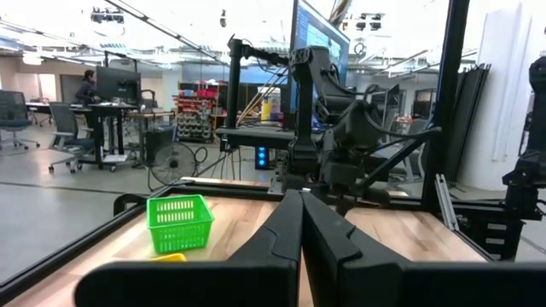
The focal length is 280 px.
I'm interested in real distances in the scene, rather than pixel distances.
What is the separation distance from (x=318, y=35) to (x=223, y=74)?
12.816 ft

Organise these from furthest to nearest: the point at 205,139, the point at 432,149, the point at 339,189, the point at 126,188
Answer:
the point at 205,139
the point at 126,188
the point at 432,149
the point at 339,189

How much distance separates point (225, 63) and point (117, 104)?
1.91 meters

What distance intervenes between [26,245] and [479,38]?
486.1cm

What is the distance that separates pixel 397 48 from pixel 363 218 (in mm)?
4255

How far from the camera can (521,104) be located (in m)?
2.96

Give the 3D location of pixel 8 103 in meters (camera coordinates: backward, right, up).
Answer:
(-3.477, -3.387, 0.667)

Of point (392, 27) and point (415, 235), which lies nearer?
point (415, 235)

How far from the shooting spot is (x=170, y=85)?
457.0cm

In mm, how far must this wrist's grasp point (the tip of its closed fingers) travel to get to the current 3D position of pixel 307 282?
329

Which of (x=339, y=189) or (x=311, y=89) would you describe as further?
(x=311, y=89)

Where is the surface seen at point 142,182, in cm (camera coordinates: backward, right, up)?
(-297.3, -144.2, -29.0)

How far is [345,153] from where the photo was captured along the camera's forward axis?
1.536 ft

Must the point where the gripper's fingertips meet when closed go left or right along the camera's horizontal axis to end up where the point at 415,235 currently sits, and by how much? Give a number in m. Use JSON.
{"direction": "right", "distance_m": 0.285}

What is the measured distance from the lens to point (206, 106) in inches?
154.02

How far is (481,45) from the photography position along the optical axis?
10.856ft

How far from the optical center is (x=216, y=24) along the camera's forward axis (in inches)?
171.49

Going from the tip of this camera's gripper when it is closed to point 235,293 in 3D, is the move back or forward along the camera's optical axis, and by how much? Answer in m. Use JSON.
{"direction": "back", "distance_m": 0.074}

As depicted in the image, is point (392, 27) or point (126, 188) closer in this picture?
point (126, 188)

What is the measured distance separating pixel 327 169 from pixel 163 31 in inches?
184.57

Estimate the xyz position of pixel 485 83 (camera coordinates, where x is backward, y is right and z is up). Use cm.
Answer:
(-328.0, 251.5, 86.6)

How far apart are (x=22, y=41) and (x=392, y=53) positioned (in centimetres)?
569.1

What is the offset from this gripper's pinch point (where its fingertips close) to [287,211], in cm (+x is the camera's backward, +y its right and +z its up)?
(2.3, -0.6, 0.2)

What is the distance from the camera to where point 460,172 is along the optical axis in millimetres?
3563

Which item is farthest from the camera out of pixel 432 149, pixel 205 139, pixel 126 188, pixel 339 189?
pixel 205 139

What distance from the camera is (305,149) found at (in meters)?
0.73

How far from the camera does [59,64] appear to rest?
4.52 meters
